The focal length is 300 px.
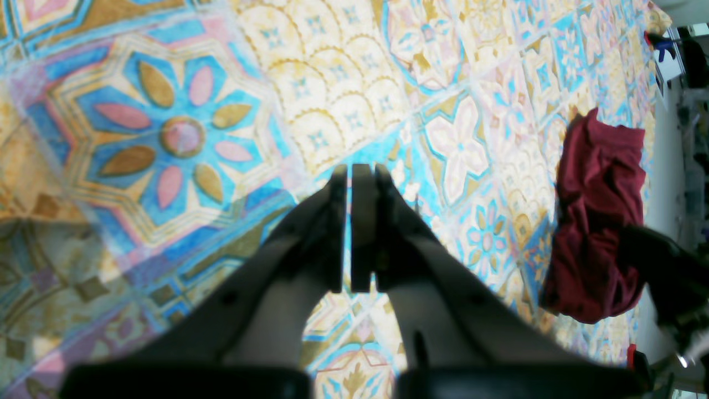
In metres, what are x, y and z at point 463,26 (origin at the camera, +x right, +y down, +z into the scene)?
(0.086, -0.146, 0.249)

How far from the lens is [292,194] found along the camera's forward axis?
6.23 inches

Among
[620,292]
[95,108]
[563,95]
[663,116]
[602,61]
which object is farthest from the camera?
[663,116]

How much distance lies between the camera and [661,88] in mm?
701

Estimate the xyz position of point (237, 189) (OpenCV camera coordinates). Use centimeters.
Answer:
(-5.8, -0.6, 14.2)

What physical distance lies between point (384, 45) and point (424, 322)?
0.593 feet

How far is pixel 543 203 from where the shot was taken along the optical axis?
0.334 meters

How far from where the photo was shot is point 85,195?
11.0 centimetres

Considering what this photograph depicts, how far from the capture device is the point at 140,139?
0.120 m

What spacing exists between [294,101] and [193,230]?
0.081 m

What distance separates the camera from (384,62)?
196 mm

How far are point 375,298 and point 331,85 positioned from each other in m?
0.132

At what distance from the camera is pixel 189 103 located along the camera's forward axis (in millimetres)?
130

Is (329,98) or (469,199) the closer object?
(329,98)

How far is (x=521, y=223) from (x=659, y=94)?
72.3 centimetres

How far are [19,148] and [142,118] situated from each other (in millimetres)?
38

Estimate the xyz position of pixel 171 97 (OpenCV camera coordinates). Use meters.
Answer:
(-0.080, -0.044, 0.126)

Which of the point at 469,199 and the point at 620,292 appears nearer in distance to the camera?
the point at 469,199

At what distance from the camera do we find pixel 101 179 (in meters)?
0.113

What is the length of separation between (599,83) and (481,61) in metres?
0.320

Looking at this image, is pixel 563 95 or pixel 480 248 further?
pixel 563 95

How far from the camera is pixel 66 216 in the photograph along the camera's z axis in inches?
4.20

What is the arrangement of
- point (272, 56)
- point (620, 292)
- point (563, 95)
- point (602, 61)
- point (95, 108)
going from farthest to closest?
point (602, 61) → point (563, 95) → point (620, 292) → point (272, 56) → point (95, 108)
